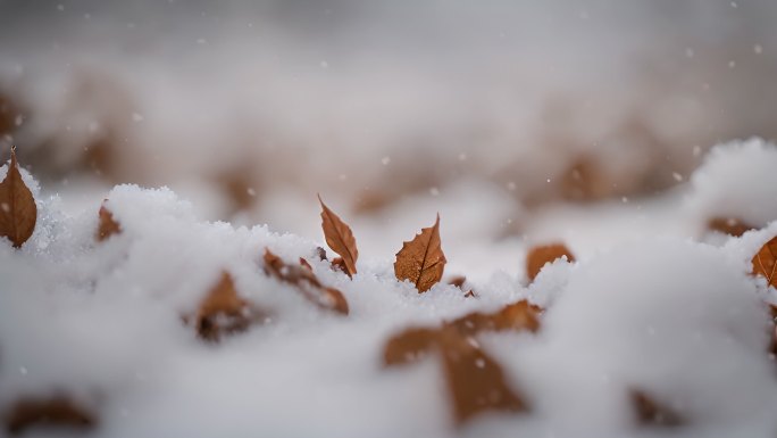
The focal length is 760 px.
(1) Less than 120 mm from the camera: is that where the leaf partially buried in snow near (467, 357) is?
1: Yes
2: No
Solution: 2
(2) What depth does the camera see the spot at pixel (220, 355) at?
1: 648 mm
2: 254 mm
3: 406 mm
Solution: 2
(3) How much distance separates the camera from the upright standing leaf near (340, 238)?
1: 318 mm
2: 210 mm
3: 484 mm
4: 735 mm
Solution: 1
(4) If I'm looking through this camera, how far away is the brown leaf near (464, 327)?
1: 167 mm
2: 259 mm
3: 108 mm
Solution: 2
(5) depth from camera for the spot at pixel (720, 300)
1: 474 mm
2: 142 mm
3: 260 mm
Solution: 3
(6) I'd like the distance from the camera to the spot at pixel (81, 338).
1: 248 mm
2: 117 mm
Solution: 1
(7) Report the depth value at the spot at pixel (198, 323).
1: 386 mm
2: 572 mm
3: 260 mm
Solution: 3
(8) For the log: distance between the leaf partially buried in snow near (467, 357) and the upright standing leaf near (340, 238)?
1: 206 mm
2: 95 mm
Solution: 2
